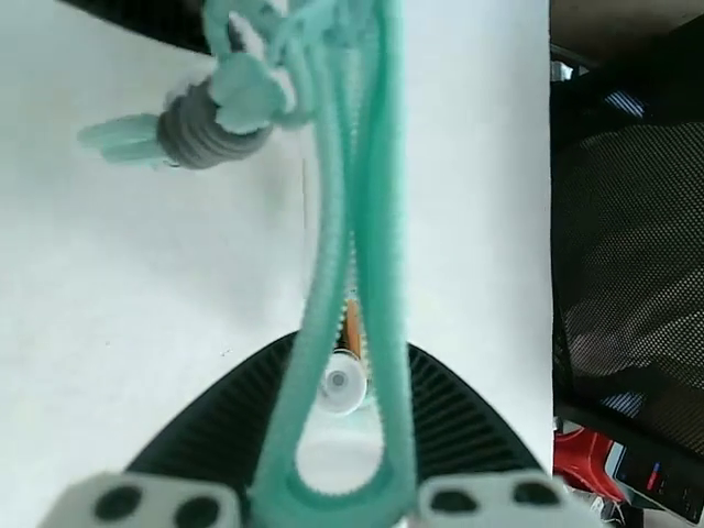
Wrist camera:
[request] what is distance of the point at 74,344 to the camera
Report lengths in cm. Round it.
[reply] 26 centimeters
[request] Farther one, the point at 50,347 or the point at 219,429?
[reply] the point at 50,347
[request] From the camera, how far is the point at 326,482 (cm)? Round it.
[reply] 35 centimeters
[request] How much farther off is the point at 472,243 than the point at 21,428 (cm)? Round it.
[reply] 22 centimeters
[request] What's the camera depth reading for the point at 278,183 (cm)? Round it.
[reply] 33 centimeters
